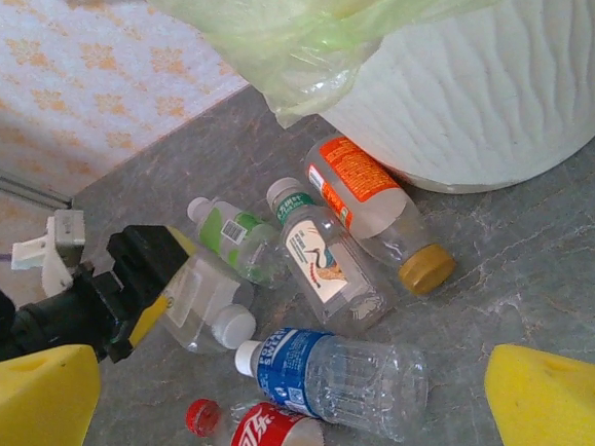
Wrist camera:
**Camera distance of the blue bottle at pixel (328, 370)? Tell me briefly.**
It's about 28.7 centimetres away.

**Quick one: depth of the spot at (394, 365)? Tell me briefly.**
26.7 centimetres from the camera.

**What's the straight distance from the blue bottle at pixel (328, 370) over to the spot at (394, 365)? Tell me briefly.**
About 4.7 centimetres.

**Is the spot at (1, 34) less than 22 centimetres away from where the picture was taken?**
no

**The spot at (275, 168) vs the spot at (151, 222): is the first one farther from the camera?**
no

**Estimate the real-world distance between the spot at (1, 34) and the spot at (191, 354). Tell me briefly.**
My estimate is 47.9 centimetres.

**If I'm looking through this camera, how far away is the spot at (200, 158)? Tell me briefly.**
59.2 centimetres from the camera.

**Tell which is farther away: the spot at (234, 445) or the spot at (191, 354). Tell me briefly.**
The farther one is the spot at (191, 354).

